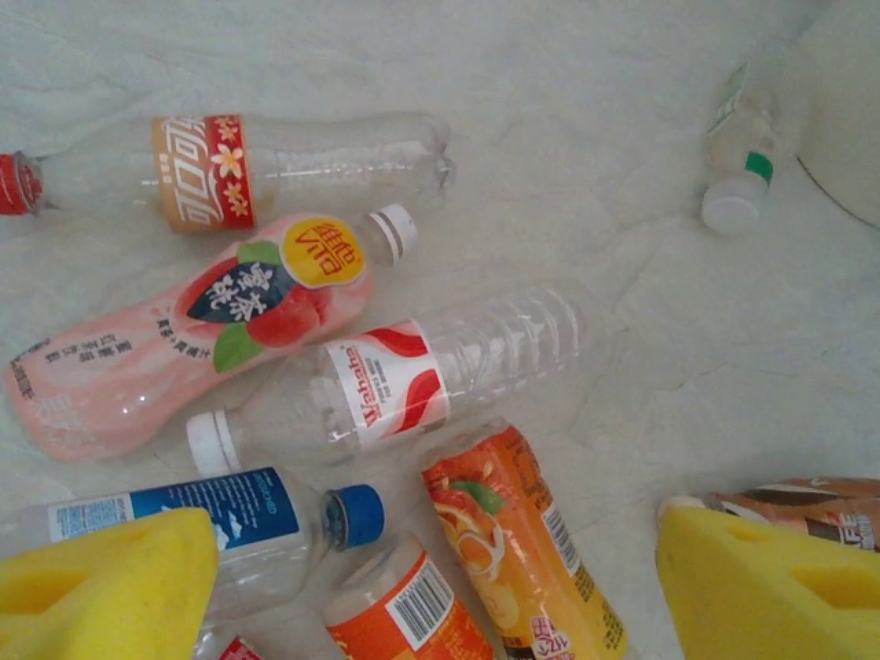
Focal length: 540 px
(1) After a quarter turn to the left, which edge would the round cream-white bin at column 839, row 154 be closer to, the top or bottom?
Solution: top
(2) To keep a napkin apart from the round cream-white bin at column 839, row 154, which side of the photo, left or right, should it be placed on?
Solution: left
(3) To move the pink bottle at column 96, row 388 toward the frame edge it is already nearest, should the wrist yaw right or left?
Solution: right
